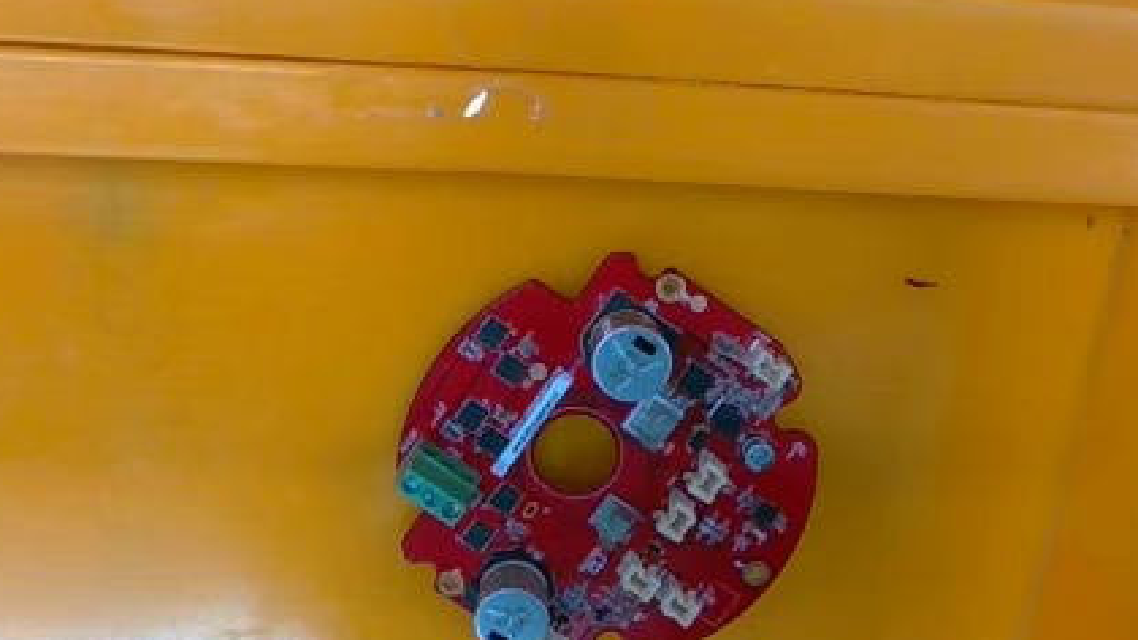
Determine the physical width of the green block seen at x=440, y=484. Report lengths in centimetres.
1.7 cm
